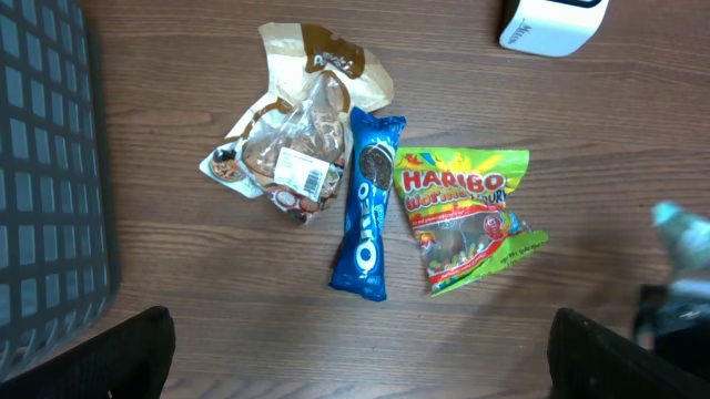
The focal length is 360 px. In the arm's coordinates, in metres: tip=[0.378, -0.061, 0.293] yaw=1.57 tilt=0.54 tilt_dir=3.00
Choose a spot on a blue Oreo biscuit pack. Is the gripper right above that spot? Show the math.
Blue Oreo biscuit pack: pixel (358, 276)
Where the gripper would land: (332, 252)
Offset right in the image ≈ 0.025 m
Offset up in the image ≈ -0.021 m
Image right, in the arm's axes = (cos(yaw), sin(yaw)) = (cos(1.57), sin(1.57)) = (0.001, 1.000)
Image up, in the arm's axes = (-sin(yaw), cos(yaw)) = (-1.000, 0.001)
Move = offset right × image right + offset up × image up = 0.025 × (0.001, 1.000) + (-0.021) × (-1.000, 0.001) = (0.021, 0.025) m
New position = tip + move = (0.378, -0.061) + (0.021, 0.025) = (0.399, -0.036) m
Length of the move = √(0.021² + 0.025²) = 0.033 m
Lined up (within 0.02 m)? 0.033 ≥ 0.02, so no
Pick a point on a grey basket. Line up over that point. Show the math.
Grey basket: pixel (60, 272)
Where the gripper would land: (332, 252)
Offset right in the image ≈ -0.209 m
Offset up in the image ≈ -0.009 m
Image right, in the arm's axes = (cos(yaw), sin(yaw)) = (cos(1.57), sin(1.57)) = (0.001, 1.000)
Image up, in the arm's axes = (-sin(yaw), cos(yaw)) = (-1.000, 0.001)
Move = offset right × image right + offset up × image up = -0.209 × (0.001, 1.000) + (-0.009) × (-1.000, 0.001) = (0.009, -0.209) m
New position = tip + move = (0.378, -0.061) + (0.009, -0.209) = (0.387, -0.270) m
Length of the move = √(0.009² + (-0.209)²) = 0.209 m
Lined up before the move (within 0.02 m)? 0.209 ≥ 0.02, so no
